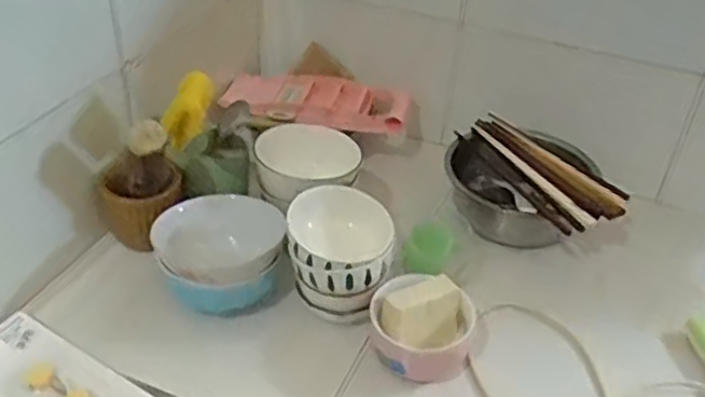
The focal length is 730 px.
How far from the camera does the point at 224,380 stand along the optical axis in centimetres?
76.0

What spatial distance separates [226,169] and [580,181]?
448mm

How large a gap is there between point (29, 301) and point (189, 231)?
206mm

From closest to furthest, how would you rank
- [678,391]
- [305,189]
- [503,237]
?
[678,391]
[305,189]
[503,237]

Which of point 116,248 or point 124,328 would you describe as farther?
point 116,248

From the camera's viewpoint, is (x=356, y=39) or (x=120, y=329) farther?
(x=356, y=39)

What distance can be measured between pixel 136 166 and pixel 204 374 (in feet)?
0.79

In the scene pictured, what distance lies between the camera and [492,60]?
107.3 centimetres

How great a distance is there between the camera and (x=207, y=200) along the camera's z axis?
849 mm

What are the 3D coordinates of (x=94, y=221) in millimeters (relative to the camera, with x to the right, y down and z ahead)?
(-319, 29, 905)

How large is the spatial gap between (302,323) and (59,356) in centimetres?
25.4

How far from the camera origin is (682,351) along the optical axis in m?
0.80

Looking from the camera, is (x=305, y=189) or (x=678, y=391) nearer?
(x=678, y=391)

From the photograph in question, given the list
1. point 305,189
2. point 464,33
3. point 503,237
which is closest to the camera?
point 305,189

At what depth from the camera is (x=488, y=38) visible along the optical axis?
41.26 inches

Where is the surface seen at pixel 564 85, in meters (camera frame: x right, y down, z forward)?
(0.299, -0.159, 1.035)

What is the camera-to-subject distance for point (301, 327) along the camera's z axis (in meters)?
0.79

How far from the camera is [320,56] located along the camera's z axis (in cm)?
114.3

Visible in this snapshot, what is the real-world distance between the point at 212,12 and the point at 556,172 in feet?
1.97

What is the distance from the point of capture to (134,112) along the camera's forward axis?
0.91 metres

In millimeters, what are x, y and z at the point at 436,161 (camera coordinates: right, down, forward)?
(128, -57, 1124)

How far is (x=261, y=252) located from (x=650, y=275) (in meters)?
0.51

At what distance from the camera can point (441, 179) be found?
105.0 centimetres
